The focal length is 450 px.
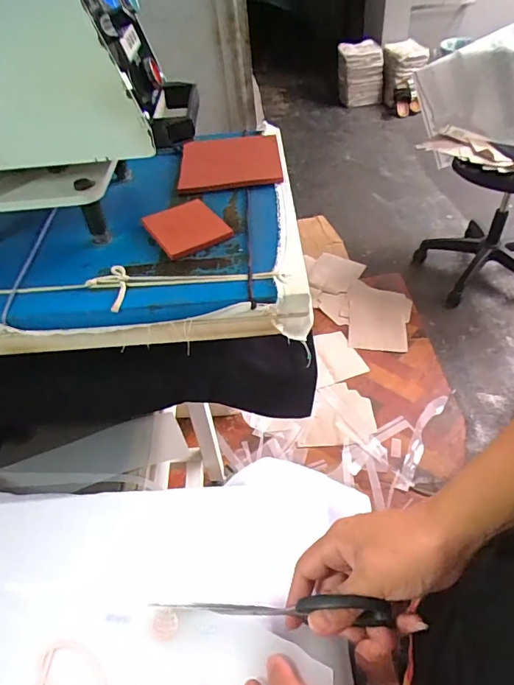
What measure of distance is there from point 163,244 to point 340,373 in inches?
46.45

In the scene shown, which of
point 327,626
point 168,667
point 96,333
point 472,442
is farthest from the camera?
point 472,442

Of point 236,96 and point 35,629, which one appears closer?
point 35,629

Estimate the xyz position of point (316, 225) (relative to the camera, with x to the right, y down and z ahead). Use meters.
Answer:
(0.283, -0.561, 2.163)

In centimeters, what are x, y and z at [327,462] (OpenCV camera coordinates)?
(21.2, 36.3, 136.4)

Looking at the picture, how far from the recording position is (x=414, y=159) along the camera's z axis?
2.534 metres

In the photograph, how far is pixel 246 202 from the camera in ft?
1.820

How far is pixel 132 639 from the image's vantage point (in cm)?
35.1

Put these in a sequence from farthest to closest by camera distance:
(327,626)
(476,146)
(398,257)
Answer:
(398,257) → (476,146) → (327,626)

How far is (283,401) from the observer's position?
0.550 meters

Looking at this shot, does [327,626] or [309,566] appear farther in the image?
[309,566]

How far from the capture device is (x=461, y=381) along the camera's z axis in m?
1.569

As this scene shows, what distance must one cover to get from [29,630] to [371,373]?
1.367 metres

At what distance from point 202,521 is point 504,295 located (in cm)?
183.2

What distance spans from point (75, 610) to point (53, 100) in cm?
44.8

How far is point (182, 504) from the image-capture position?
423 mm

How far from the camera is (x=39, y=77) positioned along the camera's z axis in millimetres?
408

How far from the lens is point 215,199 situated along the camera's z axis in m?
0.565

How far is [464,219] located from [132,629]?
233.3 cm

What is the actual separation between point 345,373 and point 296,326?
1176 mm

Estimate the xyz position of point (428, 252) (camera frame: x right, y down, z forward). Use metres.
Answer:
(0.733, -0.386, 1.939)

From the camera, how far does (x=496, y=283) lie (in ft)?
6.125

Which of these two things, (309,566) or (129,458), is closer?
(309,566)
